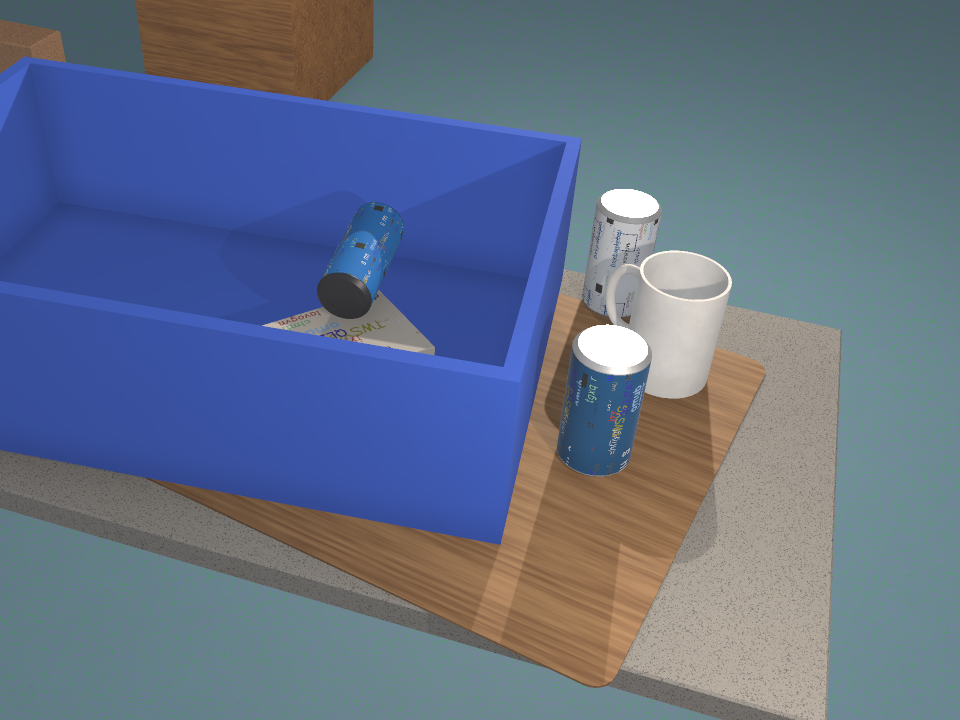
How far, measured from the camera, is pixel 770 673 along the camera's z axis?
2.508 feet

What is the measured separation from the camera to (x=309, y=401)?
78.6 cm

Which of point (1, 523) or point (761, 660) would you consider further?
point (1, 523)

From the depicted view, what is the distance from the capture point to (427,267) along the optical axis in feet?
3.765

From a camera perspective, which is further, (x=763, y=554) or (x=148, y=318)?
(x=763, y=554)

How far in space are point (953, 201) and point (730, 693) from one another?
2329mm

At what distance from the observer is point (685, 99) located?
10.222 ft

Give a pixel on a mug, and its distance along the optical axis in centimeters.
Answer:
(675, 319), 94.7 centimeters

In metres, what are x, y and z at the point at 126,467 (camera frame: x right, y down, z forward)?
(-0.295, 0.090, 0.870)

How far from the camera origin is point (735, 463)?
0.940 metres

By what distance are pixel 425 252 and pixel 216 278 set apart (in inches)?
8.89

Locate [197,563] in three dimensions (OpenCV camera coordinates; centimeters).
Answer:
(-22.7, 16.3, 83.7)

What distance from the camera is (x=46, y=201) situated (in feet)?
3.861

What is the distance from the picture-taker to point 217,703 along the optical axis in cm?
142.3

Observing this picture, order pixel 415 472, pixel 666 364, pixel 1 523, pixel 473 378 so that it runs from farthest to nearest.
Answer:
1. pixel 1 523
2. pixel 666 364
3. pixel 415 472
4. pixel 473 378

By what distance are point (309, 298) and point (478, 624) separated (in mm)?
441

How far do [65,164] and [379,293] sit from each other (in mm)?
421

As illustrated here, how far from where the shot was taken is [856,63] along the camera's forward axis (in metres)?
3.438
